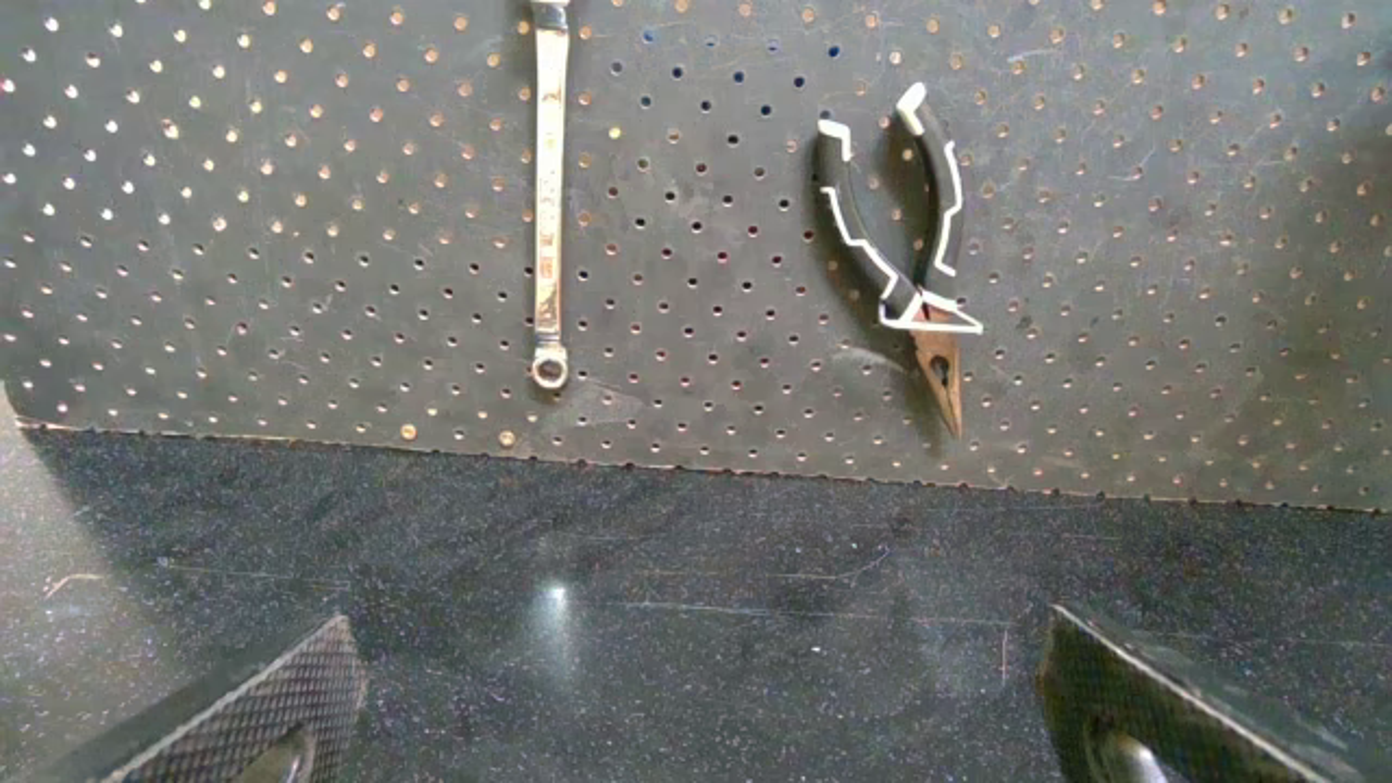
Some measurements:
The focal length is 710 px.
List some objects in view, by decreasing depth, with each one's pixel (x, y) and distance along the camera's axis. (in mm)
silver metal wrench: [549, 368]; 356 mm
black and white pliers: [905, 303]; 327 mm
gray perforated board: [301, 220]; 325 mm

